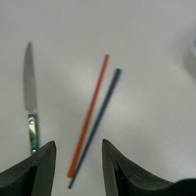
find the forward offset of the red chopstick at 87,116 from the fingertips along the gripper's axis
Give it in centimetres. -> Roughly 11 centimetres ahead of the tips.
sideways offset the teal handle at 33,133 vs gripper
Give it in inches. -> Roughly 3 inches left for the teal handle at 33,133.
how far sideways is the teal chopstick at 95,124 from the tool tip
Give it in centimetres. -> Roughly 2 centimetres right.
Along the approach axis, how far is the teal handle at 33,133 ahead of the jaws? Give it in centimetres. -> Approximately 10 centimetres.
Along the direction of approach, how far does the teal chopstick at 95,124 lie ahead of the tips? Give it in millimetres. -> 95 millimetres ahead.
